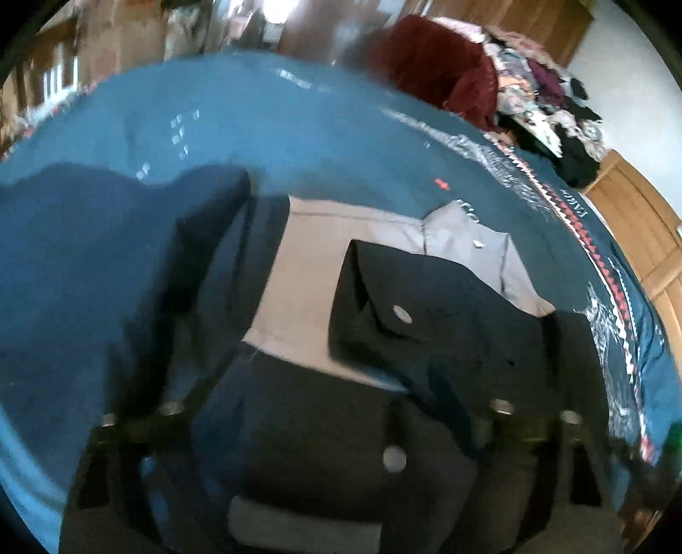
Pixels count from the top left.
Question: How far away from the viewer does the point at <323, 307> sit, in cm? Answer in JSON.
Answer: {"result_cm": 17.7}

Question: How far away from the viewer does the point at <427, 236> sit, in cm? Answer in JSON.
Answer: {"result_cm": 26.3}

Question: How far away from the viewer does the point at <344, 351> sit, in cm? Answer in JSON.
Answer: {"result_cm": 16.2}

Question: How far away from the viewer does the point at <285, 101> sit, in cm? Answer in JSON.
Answer: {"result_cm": 36.4}

Question: How far away from the viewer does the point at <242, 285> sit, in cm? Answer in JSON.
Answer: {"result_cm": 16.6}

Question: How far away from the viewer does the point at <208, 332> sit, in cm? Answer in JSON.
Answer: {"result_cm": 14.1}

